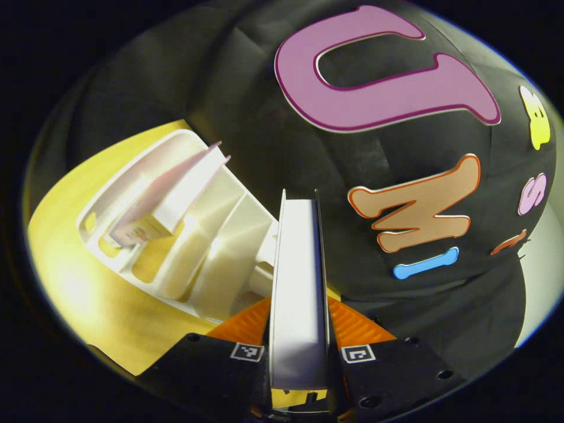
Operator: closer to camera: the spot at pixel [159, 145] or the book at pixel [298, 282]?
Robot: the book at pixel [298, 282]
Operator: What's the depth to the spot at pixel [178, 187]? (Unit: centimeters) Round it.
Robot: 18 cm
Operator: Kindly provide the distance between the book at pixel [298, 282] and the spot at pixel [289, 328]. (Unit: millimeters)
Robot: 37 mm
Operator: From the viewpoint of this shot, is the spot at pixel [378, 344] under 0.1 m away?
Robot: yep
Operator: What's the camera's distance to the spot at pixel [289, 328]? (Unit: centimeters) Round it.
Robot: 9 cm
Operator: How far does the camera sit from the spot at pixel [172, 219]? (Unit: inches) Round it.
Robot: 6 in
